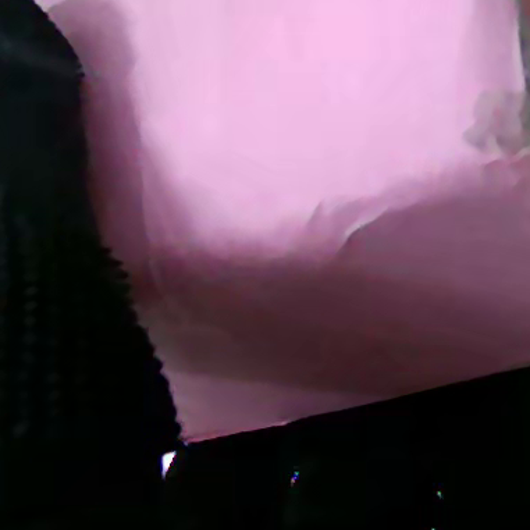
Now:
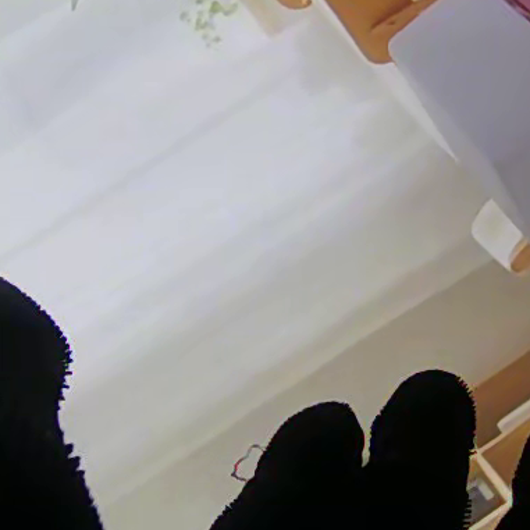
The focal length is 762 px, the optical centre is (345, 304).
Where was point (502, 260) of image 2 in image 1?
out of view
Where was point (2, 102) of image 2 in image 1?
hidden
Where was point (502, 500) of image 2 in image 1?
out of view
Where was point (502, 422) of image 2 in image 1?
out of view
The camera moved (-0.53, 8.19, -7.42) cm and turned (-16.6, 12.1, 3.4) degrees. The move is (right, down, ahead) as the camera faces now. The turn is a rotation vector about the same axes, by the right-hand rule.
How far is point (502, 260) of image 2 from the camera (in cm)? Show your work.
Same point in image 1: out of view, so can't triangulate
Depth by eye ≈ 49.8 cm
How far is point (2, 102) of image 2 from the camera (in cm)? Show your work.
Same point in image 1: hidden, so can't triangulate
Depth by eye ≈ 55.8 cm
